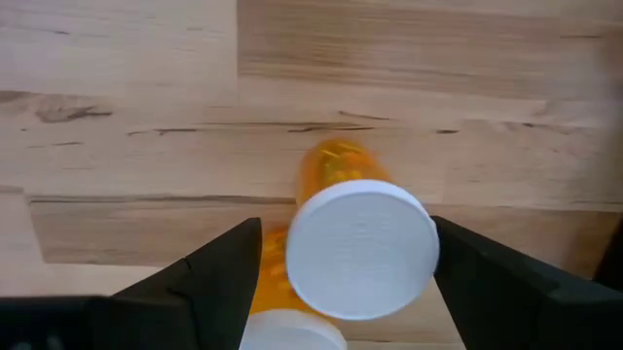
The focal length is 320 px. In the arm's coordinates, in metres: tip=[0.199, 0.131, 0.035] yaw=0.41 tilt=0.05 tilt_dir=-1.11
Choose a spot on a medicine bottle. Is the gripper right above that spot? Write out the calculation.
Medicine bottle: pixel (355, 233)
Spot straight below the gripper: (348, 228)
Gap right in the image: about 0.000 m
Gap up in the image: about 0.011 m
Image right, in the arm's axes = (cos(yaw), sin(yaw)) = (cos(0.41), sin(0.41)) = (0.917, 0.399)
Image up, in the arm's axes = (-sin(yaw), cos(yaw)) = (-0.399, 0.917)
Move = gap right * image right + gap up * image up = 0.000 * (0.917, 0.399) + 0.011 * (-0.399, 0.917) = (-0.004, 0.010) m
Goal = tip + move = (0.199, 0.131) + (-0.004, 0.010) = (0.195, 0.141) m
Distance to move = sqrt((-0.004)^2 + 0.010^2) = 0.011 m
Lined up (within 0.02 m)? 0.011 < 0.02, so yes
